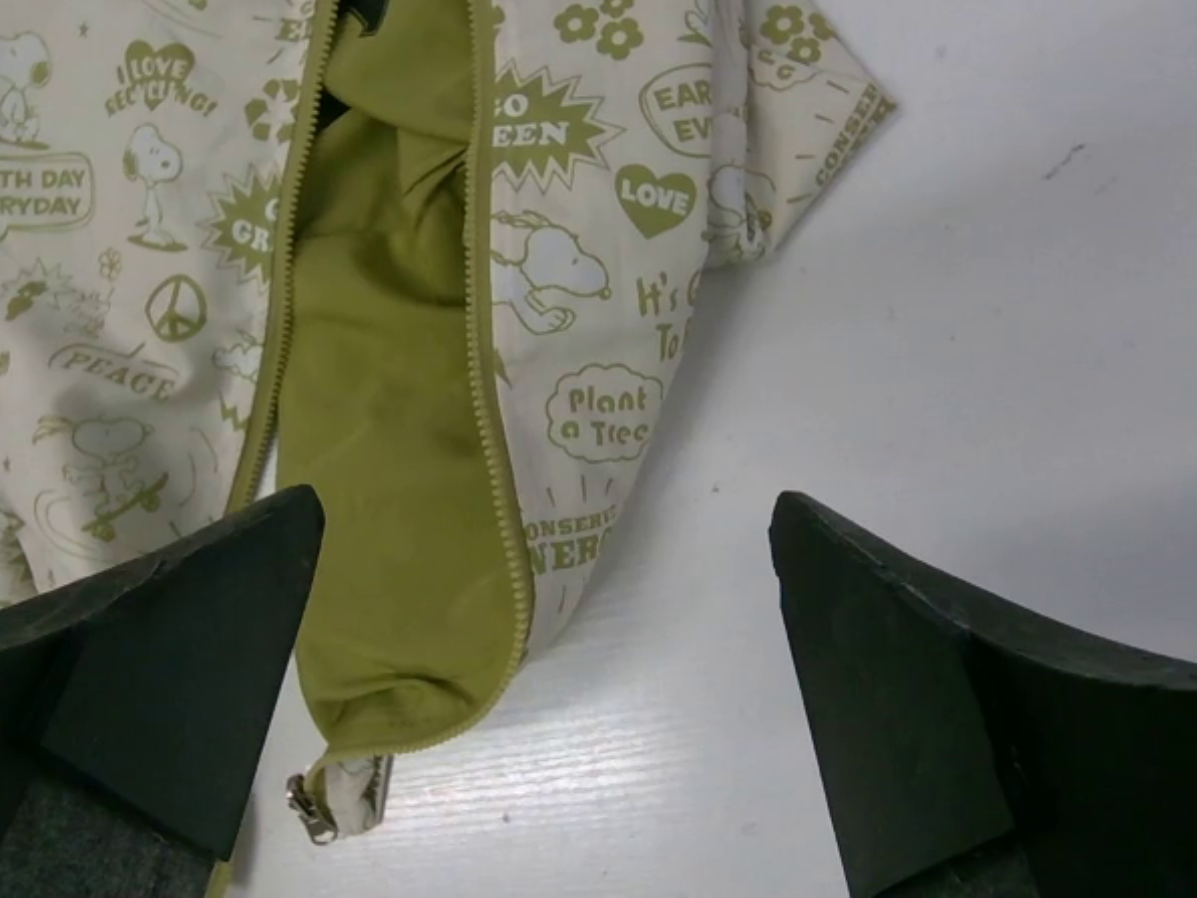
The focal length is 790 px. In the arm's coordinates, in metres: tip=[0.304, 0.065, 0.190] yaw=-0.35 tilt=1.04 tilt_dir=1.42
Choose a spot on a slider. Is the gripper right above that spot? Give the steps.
Slider: pixel (314, 802)
Spot straight below the gripper: (699, 512)
Error right in the image ~ -0.160 m
Error up in the image ~ -0.121 m
Image right, in the arm's axes = (cos(yaw), sin(yaw)) = (cos(-0.35), sin(-0.35)) = (0.939, -0.343)
Image up, in the arm's axes = (-sin(yaw), cos(yaw)) = (0.343, 0.939)
Move = error right * image right + error up * image up = -0.160 * (0.939, -0.343) + (-0.121) * (0.343, 0.939) = (-0.192, -0.059) m
Goal = tip + move = (0.304, 0.065) + (-0.192, -0.059) = (0.112, 0.006) m
Length of the move = sqrt((-0.192)**2 + (-0.059)**2) = 0.201 m
Lined up (within 0.02 m)? 0.201 >= 0.02, so no
